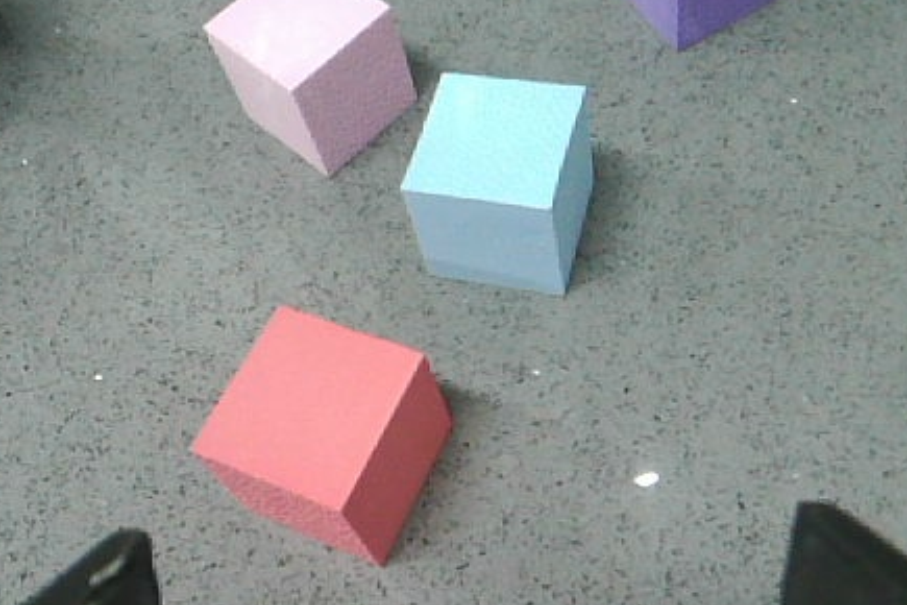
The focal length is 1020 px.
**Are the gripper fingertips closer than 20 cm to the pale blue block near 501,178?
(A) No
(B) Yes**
A

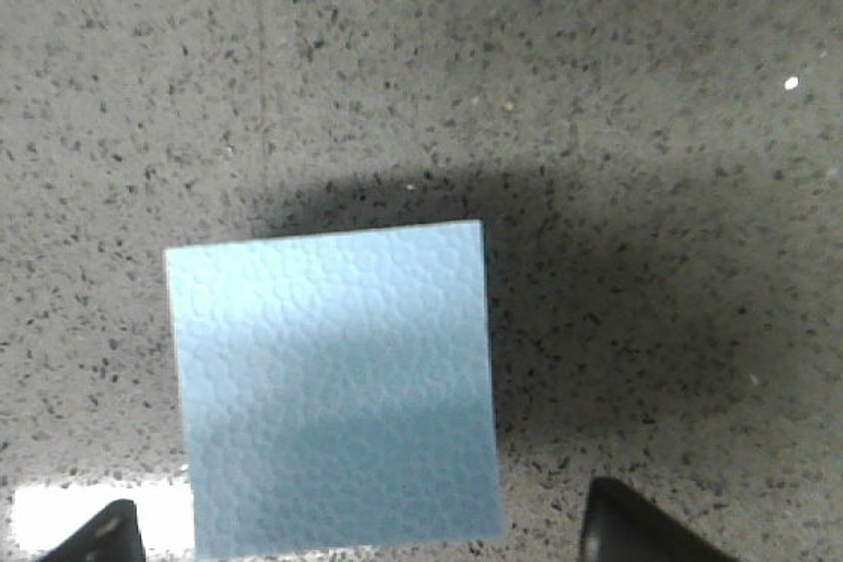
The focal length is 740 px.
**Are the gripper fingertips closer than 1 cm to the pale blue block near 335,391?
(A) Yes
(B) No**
B

